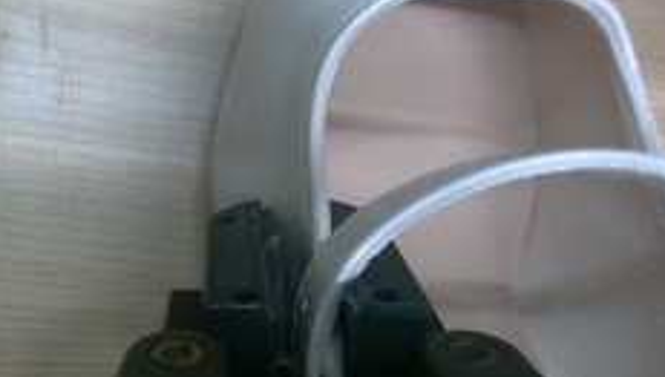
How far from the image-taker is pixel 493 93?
0.158 m

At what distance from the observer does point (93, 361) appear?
119mm

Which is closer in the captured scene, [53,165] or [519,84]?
[53,165]

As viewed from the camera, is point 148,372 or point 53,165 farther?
point 53,165

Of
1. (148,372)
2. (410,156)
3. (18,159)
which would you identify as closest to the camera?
(148,372)

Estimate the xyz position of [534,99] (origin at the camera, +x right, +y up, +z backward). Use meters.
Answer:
(0.048, 0.021, -0.163)

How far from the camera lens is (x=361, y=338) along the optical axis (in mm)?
79

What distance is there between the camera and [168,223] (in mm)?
130

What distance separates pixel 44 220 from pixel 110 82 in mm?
33

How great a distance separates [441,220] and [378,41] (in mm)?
42

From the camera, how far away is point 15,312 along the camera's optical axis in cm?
11.5

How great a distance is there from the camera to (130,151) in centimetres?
13.0

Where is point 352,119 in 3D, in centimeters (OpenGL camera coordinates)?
(0.4, 1.5, -13.9)

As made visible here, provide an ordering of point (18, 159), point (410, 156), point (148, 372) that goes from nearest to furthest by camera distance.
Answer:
point (148, 372), point (18, 159), point (410, 156)

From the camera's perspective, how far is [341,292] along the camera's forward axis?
84 mm

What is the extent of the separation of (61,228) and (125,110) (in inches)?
1.13

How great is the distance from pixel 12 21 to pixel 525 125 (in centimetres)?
12.0

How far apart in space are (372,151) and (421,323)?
0.065 meters

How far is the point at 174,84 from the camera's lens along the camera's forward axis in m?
0.136

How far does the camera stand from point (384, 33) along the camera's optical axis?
14.7 cm

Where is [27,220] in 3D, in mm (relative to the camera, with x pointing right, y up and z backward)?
(-62, -6, -119)

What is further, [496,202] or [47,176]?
[496,202]

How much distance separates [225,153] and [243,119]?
1.4 centimetres
